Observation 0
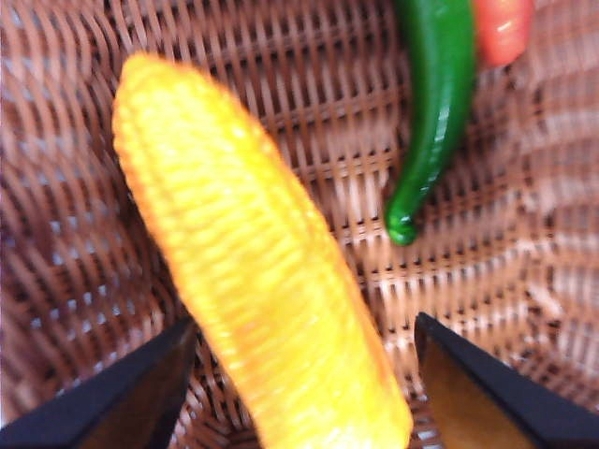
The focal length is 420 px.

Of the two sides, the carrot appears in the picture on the right.
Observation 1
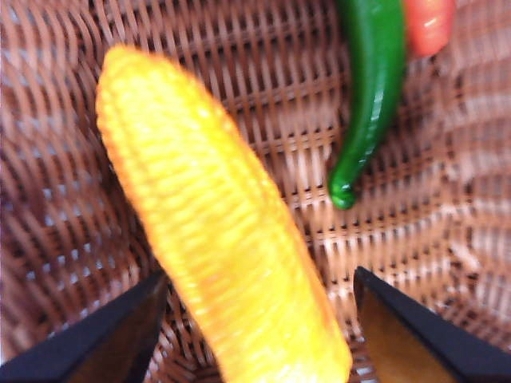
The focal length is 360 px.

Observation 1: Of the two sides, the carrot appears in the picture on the right.
